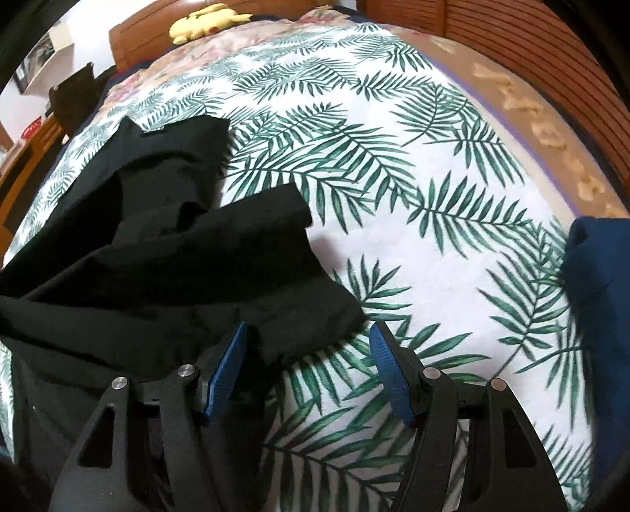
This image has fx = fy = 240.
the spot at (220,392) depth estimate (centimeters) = 7
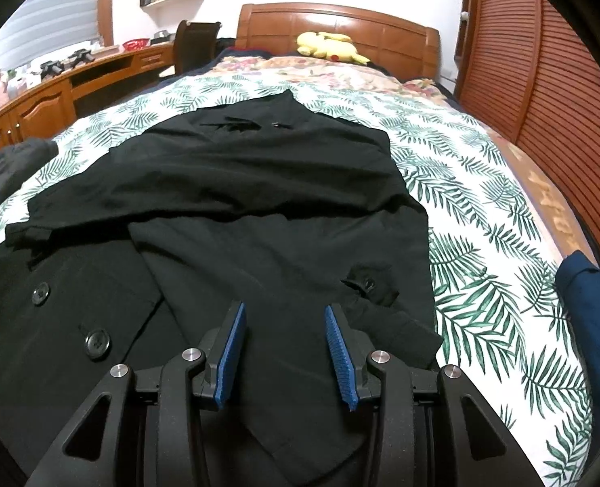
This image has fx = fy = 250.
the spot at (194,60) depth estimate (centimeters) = 107
